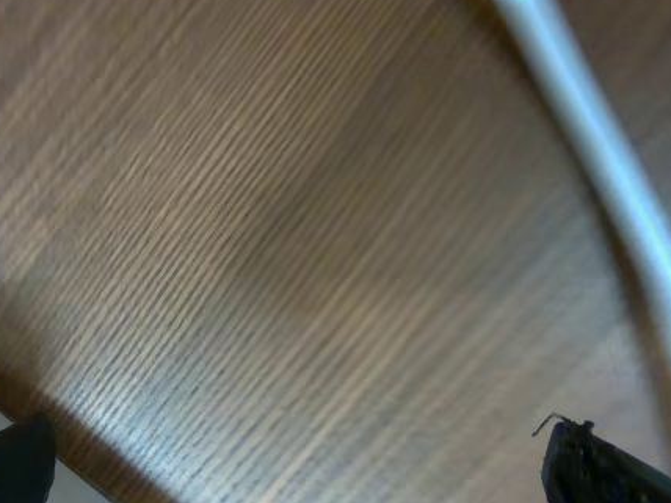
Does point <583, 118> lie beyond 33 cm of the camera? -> no
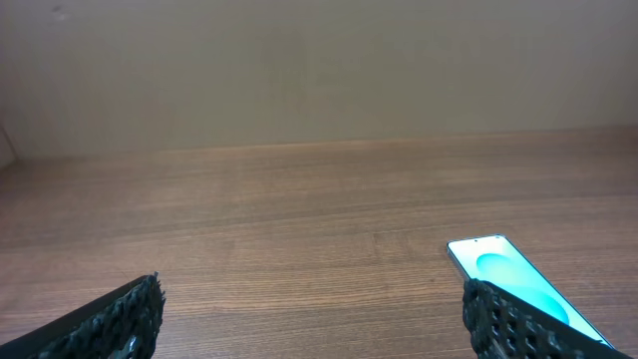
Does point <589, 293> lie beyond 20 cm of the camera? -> yes
